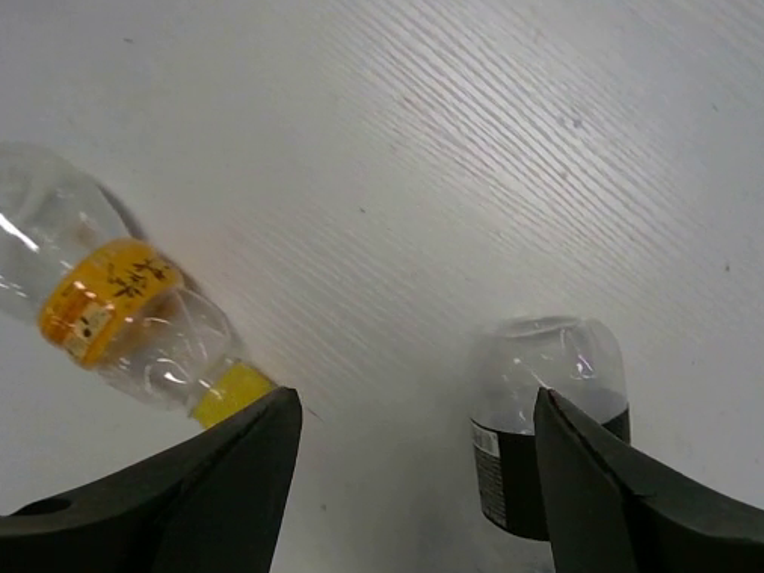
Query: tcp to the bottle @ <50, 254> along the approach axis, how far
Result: 12.6 centimeters.
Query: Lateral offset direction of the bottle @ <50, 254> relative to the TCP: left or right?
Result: Left.
